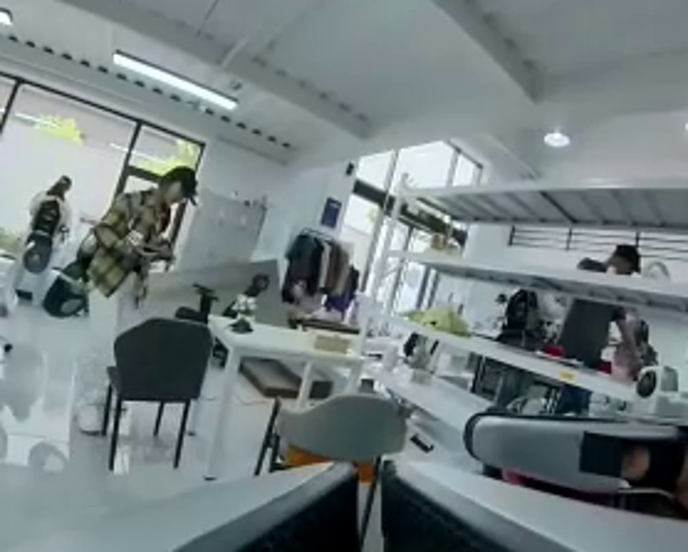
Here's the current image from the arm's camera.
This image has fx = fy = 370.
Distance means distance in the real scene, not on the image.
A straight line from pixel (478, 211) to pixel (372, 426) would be 178 centimeters long.
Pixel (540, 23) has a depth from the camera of 190 centimeters.
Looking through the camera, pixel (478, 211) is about 255 centimeters away.
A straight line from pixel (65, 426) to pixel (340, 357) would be 177 centimeters long.
